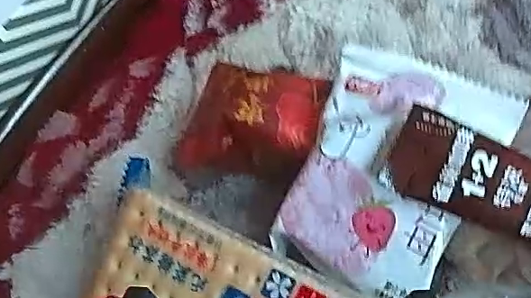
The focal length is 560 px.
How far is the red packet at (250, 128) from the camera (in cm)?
20.2
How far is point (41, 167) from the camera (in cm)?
25.3
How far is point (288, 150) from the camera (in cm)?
19.3
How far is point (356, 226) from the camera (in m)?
0.17
